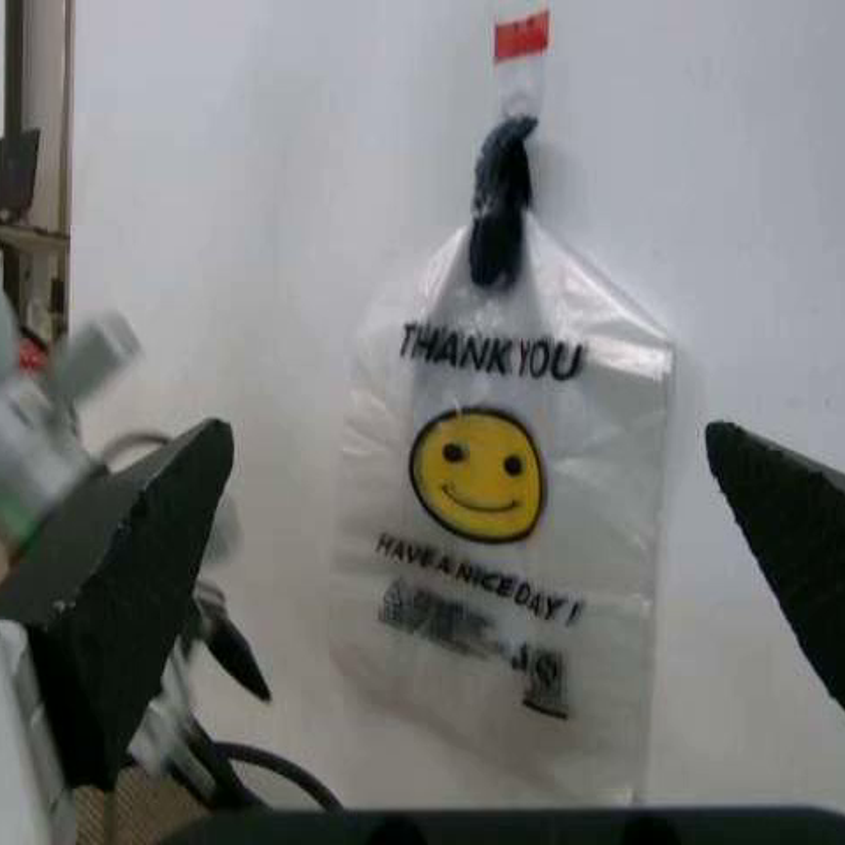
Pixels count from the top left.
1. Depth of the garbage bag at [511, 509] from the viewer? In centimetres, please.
I'd estimate 48.1 centimetres.
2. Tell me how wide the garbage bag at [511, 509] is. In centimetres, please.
My estimate is 29.5 centimetres.
